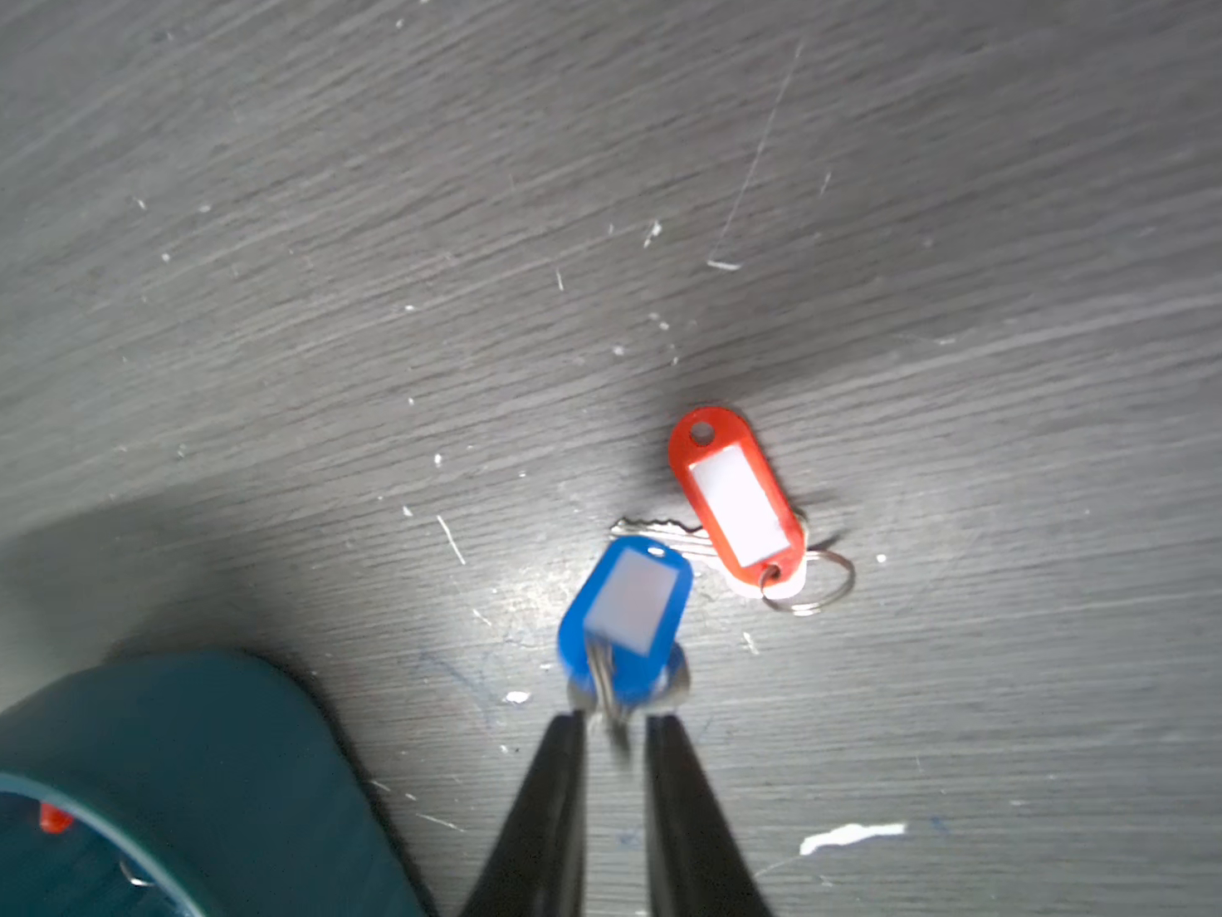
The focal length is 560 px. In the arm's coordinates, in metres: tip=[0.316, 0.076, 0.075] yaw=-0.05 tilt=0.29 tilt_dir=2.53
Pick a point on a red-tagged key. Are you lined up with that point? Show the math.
Red-tagged key: pixel (713, 451)
Going straight down, the gripper lands at: (646, 697)
Error right in the image ≈ 0.006 m
Error up in the image ≈ 0.027 m
Image right, in the arm's axes = (cos(yaw), sin(yaw)) = (cos(-0.05), sin(-0.05)) = (0.999, -0.050)
Image up, in the arm's axes = (-sin(yaw), cos(yaw)) = (0.050, 0.999)
Move = error right · image right + error up · image up = 0.006 · (0.999, -0.050) + 0.027 · (0.050, 0.999) = (0.007, 0.027) m
Goal = tip + move = (0.316, 0.076) + (0.007, 0.027) = (0.323, 0.103) m
Length of the move = √(0.007² + 0.027²) = 0.028 m
Lined up (within 0.02 m)? 0.028 ≥ 0.02, so no
